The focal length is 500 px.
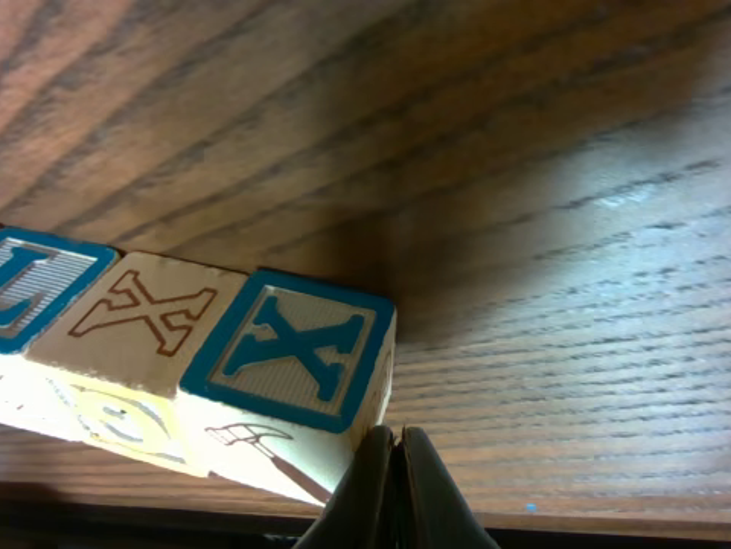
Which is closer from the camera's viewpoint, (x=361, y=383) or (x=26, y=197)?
(x=361, y=383)

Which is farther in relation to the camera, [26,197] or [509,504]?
[509,504]

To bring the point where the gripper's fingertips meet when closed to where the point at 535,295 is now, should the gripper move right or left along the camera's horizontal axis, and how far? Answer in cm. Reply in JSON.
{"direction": "right", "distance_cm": 2.5}

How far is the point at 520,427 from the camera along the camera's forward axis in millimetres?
114

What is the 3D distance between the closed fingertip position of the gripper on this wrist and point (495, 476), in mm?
51

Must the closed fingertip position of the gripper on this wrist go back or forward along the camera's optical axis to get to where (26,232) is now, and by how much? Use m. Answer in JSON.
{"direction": "forward", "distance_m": 0.018}

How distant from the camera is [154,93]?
0.080 m

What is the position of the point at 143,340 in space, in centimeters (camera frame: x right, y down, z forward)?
(-4.0, 1.2, 9.2)

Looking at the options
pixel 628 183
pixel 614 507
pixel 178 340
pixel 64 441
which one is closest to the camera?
pixel 628 183

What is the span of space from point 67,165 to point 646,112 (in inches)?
3.88

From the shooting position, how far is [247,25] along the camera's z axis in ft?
0.224

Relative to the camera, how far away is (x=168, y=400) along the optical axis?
0.084 m

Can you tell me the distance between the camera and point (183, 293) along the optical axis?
9.9 cm

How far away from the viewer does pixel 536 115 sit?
0.065 m

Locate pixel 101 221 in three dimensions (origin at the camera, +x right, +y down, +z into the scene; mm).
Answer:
(-54, -11, 105)

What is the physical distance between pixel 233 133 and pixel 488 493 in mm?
117

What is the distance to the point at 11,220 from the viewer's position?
0.370 feet

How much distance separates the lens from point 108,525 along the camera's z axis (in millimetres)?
249

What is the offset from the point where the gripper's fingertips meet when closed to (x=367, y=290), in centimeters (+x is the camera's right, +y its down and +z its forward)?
(-0.5, -3.1, 0.2)

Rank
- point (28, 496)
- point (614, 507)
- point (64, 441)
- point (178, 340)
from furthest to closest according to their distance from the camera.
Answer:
point (28, 496) > point (64, 441) > point (614, 507) > point (178, 340)

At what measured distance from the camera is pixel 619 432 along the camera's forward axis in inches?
4.12

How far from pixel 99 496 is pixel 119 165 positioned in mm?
213

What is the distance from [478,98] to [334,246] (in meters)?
0.038

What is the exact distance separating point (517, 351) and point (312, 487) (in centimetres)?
4.6

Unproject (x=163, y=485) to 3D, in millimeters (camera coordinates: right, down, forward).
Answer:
(-83, 87, 208)

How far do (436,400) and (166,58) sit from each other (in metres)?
0.087

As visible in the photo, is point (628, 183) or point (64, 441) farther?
point (64, 441)
